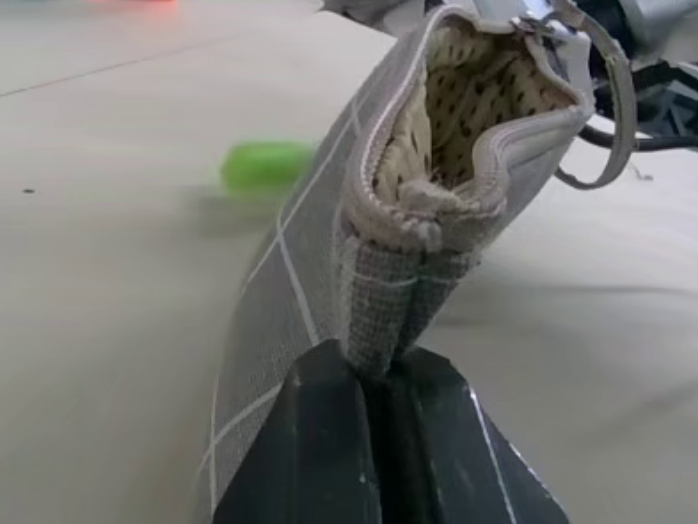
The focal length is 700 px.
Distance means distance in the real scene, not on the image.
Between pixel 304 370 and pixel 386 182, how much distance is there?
23 millimetres

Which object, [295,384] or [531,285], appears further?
[531,285]

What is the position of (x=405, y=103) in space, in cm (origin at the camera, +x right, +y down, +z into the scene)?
(0.8, -2.2, 10.1)

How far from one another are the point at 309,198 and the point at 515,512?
10.3cm

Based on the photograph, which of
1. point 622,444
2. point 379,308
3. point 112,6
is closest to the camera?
point 379,308

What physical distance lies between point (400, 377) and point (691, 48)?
0.286 metres

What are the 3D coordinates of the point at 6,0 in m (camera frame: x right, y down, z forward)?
(-0.249, -0.190, 0.508)

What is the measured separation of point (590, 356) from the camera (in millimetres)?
304

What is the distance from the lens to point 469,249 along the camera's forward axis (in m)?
0.074

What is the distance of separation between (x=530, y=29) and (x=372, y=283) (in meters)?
0.068

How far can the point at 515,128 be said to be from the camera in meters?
0.087

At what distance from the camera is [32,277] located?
0.785ft

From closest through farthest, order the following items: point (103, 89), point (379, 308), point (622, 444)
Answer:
point (379, 308) < point (622, 444) < point (103, 89)

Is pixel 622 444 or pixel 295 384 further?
pixel 622 444

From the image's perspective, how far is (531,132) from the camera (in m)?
0.088

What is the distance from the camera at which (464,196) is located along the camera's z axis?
74 mm

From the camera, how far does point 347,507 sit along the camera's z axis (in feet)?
0.202

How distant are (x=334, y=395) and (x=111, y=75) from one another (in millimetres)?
397

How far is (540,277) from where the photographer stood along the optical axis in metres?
0.354

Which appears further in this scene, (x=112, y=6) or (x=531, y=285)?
(x=112, y=6)

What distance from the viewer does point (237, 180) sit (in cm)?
32.1

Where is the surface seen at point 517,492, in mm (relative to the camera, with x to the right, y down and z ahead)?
(16, 22, 65)

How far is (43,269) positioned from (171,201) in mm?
76
